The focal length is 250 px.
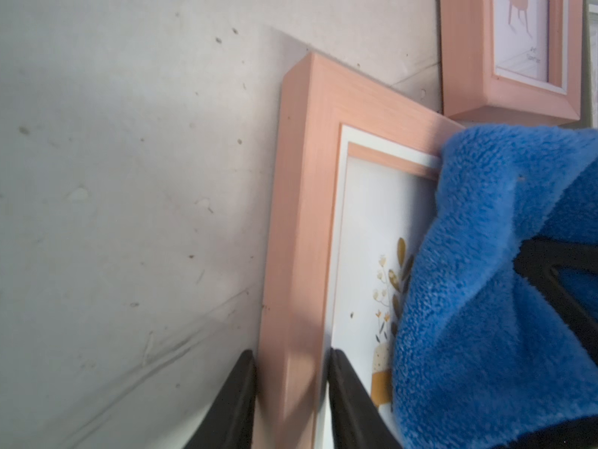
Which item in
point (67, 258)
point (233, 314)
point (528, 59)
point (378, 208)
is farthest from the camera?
point (528, 59)

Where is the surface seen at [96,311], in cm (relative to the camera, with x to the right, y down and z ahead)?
(-5.9, 2.4, 7.3)

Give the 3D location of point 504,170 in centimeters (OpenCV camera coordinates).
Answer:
(8.2, -2.0, 10.0)

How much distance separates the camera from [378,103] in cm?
10.0

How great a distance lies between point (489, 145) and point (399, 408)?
115mm

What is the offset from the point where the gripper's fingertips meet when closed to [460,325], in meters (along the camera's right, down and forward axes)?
(0.073, -0.007, 0.017)

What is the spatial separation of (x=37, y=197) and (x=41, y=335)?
0.035 metres

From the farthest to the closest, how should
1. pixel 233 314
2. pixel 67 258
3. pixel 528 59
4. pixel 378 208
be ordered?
pixel 528 59, pixel 378 208, pixel 233 314, pixel 67 258

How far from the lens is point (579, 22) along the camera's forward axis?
0.172 m

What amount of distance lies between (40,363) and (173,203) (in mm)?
53

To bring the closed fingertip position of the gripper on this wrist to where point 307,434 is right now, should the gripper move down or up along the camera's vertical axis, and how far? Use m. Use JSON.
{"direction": "down", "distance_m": 0.024}

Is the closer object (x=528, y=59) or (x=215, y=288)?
(x=215, y=288)

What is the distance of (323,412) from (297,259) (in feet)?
0.188

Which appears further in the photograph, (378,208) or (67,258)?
(378,208)

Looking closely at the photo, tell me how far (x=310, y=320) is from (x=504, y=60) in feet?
0.535

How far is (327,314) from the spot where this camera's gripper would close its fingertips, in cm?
2.1

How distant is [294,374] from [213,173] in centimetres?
7.2

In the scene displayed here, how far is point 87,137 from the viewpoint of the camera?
7.0 cm

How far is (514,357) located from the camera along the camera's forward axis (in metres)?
0.115

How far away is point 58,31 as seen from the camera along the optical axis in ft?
0.216

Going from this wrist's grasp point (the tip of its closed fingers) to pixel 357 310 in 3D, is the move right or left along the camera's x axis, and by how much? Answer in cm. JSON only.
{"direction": "right", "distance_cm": 2.7}

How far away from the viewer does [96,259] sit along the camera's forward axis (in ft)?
0.238

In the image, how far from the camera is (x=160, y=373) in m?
0.082

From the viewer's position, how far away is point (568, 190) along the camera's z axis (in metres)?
0.109

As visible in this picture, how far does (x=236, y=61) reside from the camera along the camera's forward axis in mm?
86

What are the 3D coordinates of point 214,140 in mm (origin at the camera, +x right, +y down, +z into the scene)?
(-29, -27, 85)

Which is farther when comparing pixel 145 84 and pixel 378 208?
pixel 378 208
